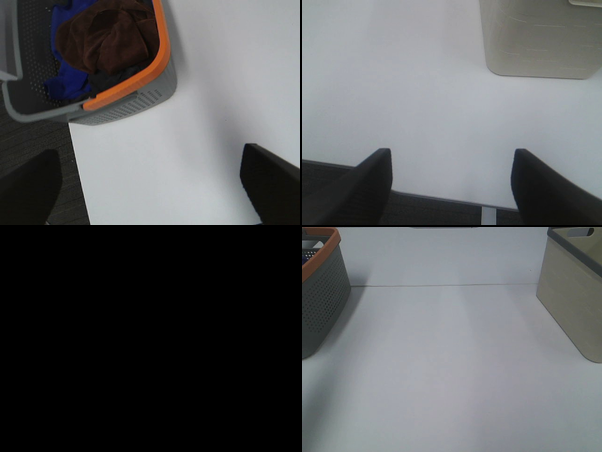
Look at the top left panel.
claw alignment to the towel @ (108,40) (m) ... 0.069 left, 0.029 up
TCP delta to the grey basket @ (162,54) (m) ... 0.020 right, 0.025 up, 0.197 forward
the blue cloth @ (65,86) side relative to gripper (left/right) ... left
the darker cloth @ (116,76) left/right of gripper ... left
